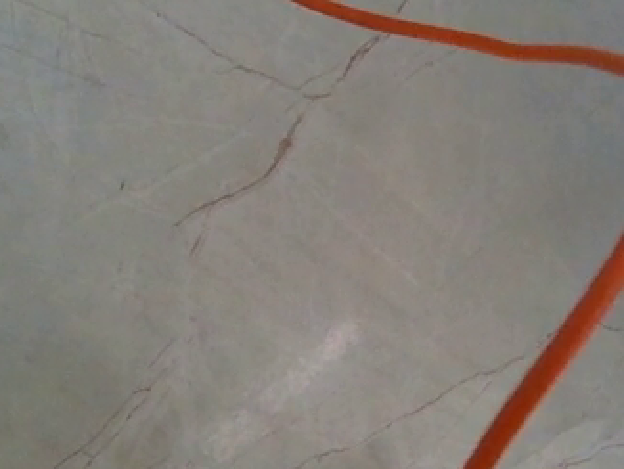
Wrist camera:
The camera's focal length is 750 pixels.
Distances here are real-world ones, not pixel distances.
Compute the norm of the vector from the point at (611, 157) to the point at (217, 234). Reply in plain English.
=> Straight line: 105 millimeters.
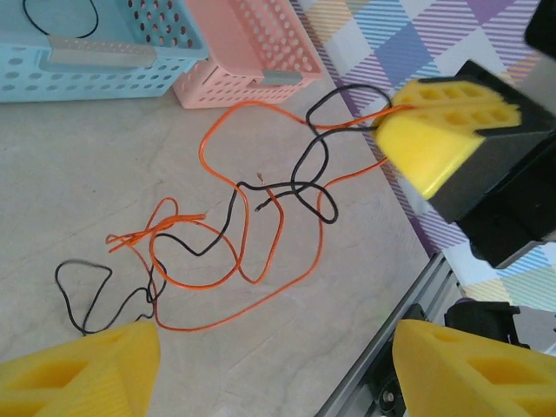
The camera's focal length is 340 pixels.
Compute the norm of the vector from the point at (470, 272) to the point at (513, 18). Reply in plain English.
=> Straight line: 469 millimeters.
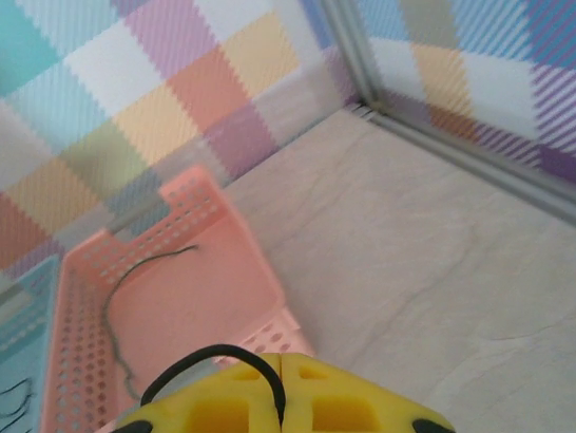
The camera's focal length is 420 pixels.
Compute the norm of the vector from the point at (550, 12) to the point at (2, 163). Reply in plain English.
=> Straight line: 609 millimeters.
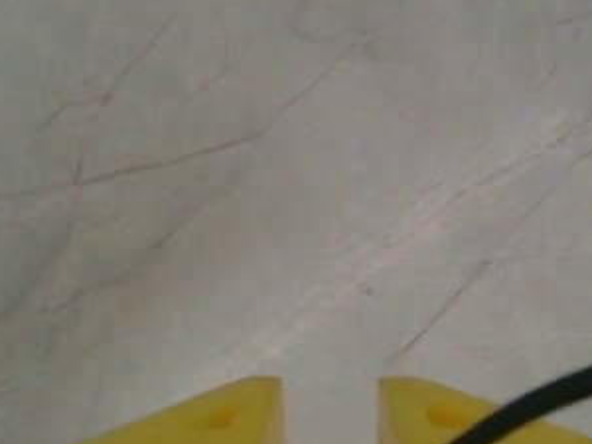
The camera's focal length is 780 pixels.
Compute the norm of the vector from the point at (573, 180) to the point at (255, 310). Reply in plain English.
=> Straight line: 65 millimeters.
